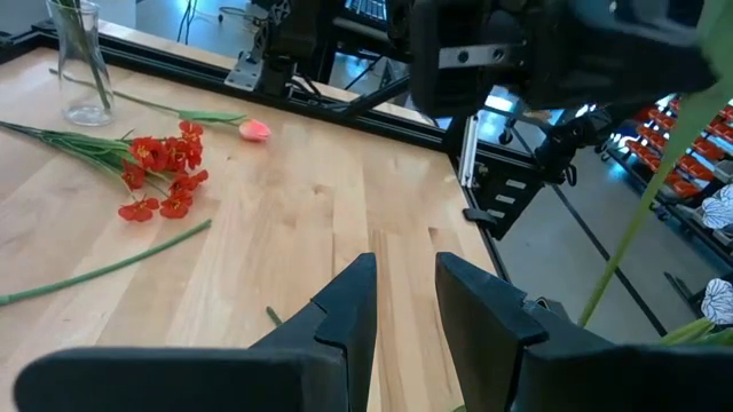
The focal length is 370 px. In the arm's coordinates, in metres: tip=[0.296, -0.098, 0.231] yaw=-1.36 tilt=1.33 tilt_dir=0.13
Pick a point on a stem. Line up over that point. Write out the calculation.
Stem: at (189, 234)
Going straight down, the gripper lands: below the picture
Gap right in the picture ~ -0.138 m
Gap up in the picture ~ 0.235 m
Picture right, in the arm's axes = (cos(yaw), sin(yaw)) = (cos(-1.36), sin(-1.36)) = (0.209, -0.978)
Picture up, in the arm's axes = (-sin(yaw), cos(yaw)) = (0.978, 0.209)
Move = gap right * picture right + gap up * picture up = -0.138 * (0.209, -0.978) + 0.235 * (0.978, 0.209) = (0.201, 0.184) m
New position = tip + move = (0.296, -0.098) + (0.201, 0.184) = (0.497, 0.086) m
Distance to move = sqrt(0.201**2 + 0.184**2) = 0.273 m
Lined up before moving (within 0.02 m)? 0.273 >= 0.02, so no
